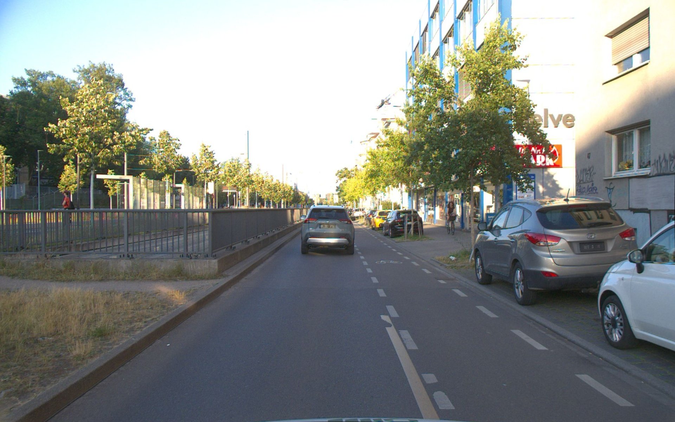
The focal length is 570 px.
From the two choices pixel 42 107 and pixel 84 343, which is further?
pixel 42 107

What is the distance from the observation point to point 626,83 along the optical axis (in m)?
15.8

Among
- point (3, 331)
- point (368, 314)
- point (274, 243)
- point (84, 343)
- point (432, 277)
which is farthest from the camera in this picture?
point (274, 243)

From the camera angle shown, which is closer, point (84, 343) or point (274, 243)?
point (84, 343)

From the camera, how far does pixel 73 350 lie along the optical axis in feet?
18.5

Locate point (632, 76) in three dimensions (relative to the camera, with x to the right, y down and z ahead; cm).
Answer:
(789, -339, 1548)

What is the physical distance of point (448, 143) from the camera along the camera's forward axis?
16000 millimetres

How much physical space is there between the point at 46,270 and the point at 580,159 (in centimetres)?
1585

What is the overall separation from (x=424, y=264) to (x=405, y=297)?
6621 millimetres

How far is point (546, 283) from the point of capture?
862cm

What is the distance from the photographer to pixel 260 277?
517 inches

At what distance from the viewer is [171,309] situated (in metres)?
8.42

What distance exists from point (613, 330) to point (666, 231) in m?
1.40

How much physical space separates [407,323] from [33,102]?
8497cm

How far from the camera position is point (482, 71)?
14.9 meters

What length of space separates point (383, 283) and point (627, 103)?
29.2 feet

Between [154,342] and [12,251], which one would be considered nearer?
[154,342]

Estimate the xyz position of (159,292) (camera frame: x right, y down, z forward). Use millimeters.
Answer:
(-3241, 1416, 10004)

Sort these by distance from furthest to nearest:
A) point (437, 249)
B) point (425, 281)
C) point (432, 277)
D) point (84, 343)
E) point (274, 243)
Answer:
point (274, 243), point (437, 249), point (432, 277), point (425, 281), point (84, 343)

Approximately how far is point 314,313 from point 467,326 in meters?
2.35

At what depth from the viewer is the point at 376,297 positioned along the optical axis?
1038cm

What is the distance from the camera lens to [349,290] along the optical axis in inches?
439

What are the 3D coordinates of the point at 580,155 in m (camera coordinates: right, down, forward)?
(7.84, -1.63, 18.75)
